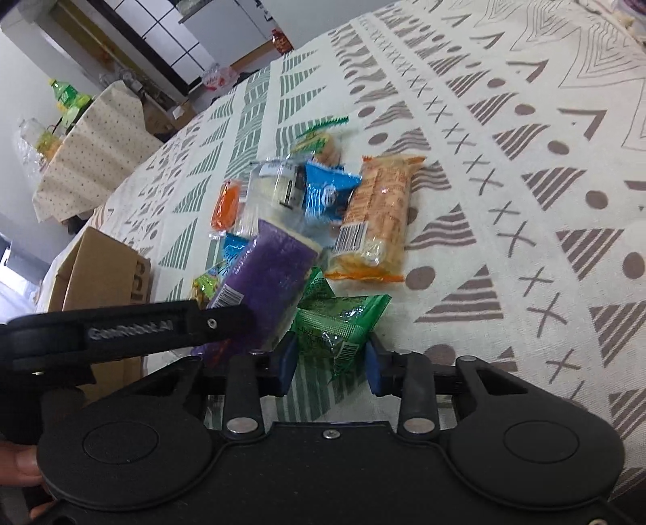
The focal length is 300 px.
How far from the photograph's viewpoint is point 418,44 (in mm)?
278

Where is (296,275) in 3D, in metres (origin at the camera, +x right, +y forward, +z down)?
(-0.020, 0.183, 0.006)

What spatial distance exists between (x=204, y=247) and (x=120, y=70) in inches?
132.44

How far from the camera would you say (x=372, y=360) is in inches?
4.19

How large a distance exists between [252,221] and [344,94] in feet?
0.612

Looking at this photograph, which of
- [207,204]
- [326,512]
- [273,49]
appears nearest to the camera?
[326,512]

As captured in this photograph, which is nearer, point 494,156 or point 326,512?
point 326,512

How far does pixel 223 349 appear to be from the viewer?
0.162m

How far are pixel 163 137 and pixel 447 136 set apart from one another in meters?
1.585

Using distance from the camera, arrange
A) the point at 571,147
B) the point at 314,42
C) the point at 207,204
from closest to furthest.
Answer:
1. the point at 571,147
2. the point at 207,204
3. the point at 314,42

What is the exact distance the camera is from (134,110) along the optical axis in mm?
800

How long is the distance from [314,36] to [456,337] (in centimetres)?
159.4

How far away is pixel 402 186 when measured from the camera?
0.568 ft

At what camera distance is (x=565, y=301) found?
11.4cm

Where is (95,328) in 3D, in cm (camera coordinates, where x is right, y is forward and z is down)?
(-7.8, 7.6, 2.1)

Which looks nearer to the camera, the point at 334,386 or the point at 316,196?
the point at 334,386

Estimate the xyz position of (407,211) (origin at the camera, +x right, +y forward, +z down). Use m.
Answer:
(0.049, 0.186, -0.034)

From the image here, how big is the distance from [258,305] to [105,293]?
19.6cm

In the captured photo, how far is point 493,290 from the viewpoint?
5.42 inches

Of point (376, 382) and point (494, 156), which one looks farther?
point (494, 156)

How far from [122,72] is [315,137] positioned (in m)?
3.352

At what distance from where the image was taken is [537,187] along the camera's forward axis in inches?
5.71

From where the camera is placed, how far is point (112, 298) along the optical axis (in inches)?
9.74
